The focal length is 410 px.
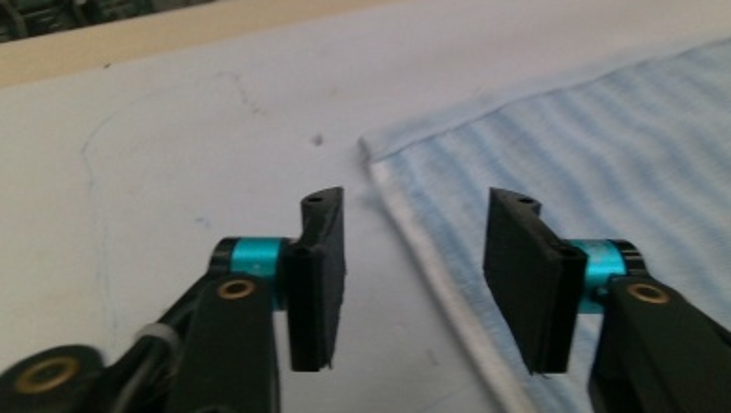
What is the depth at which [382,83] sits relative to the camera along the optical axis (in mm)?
205

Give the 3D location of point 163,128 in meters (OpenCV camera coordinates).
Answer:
(-0.091, -0.036, 0.186)

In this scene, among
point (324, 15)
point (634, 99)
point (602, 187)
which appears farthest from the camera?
point (324, 15)

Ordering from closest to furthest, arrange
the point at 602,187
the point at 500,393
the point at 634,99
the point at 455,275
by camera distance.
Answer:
the point at 500,393
the point at 455,275
the point at 602,187
the point at 634,99

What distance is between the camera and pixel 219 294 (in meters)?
0.069

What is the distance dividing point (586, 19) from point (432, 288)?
0.681 feet

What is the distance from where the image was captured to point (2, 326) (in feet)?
0.440

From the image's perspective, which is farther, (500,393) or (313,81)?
(313,81)

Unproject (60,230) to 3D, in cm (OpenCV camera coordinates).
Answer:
(-11.4, 0.9, 15.5)

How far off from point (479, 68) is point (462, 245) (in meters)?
0.110

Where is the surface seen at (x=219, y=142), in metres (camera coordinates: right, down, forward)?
(-0.064, -0.028, 0.181)

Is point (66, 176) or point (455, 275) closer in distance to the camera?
point (455, 275)

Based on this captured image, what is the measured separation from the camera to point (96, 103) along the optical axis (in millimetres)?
195

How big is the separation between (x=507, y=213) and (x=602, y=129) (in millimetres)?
129

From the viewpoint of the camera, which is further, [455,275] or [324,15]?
[324,15]

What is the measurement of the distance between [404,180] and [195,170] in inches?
3.45

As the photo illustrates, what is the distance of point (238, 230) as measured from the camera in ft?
0.508

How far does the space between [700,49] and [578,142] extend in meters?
0.121

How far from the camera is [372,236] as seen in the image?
0.154 metres

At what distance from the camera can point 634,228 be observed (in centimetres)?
15.6

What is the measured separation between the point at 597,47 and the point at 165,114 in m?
0.233

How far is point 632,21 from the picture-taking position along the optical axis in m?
0.242

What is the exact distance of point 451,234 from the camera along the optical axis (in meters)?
0.154
